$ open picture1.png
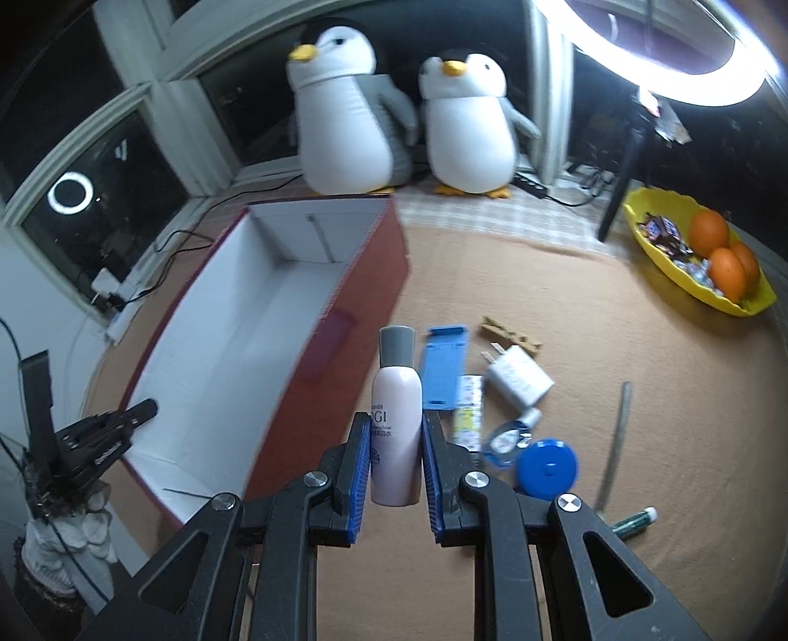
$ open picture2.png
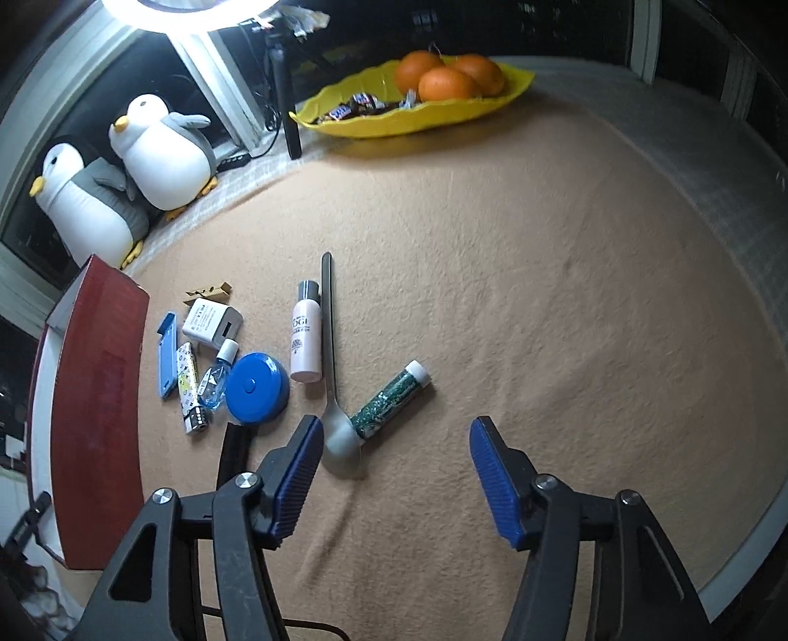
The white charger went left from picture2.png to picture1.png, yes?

no

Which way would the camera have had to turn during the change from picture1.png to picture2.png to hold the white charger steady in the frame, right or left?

left

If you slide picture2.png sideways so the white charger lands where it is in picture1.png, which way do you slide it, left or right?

right

